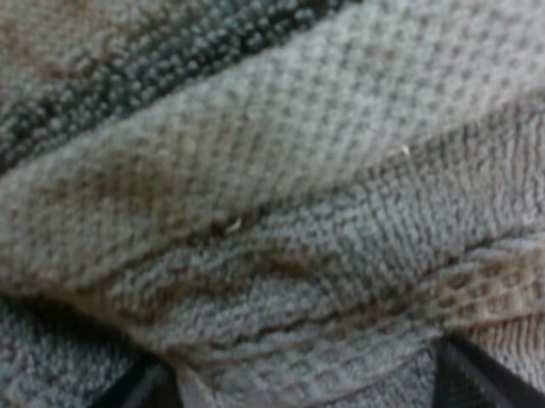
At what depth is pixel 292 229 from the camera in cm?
9.4

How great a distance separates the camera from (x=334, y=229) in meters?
0.09

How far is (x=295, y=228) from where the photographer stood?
94mm

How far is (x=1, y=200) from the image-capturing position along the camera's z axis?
90mm
